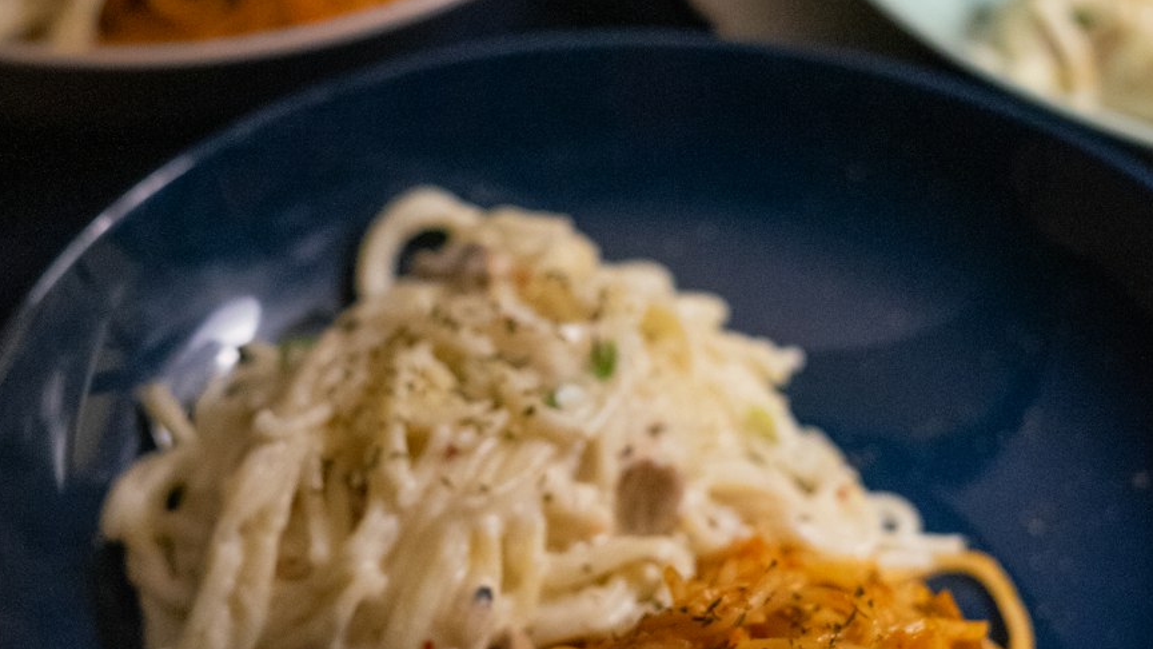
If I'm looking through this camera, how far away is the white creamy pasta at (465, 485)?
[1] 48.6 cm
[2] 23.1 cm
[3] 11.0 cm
[1] 48.6 cm
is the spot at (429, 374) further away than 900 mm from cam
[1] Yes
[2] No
[2] No
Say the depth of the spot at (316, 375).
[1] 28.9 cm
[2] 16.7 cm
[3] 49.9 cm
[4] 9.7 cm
[3] 49.9 cm
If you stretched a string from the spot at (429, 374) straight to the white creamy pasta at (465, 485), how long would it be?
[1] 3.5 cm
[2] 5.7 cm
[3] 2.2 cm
[3] 2.2 cm
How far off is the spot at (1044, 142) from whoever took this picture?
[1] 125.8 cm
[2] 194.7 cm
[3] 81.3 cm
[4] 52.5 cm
[4] 52.5 cm
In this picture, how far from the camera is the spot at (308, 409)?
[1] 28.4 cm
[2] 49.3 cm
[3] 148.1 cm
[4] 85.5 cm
[2] 49.3 cm
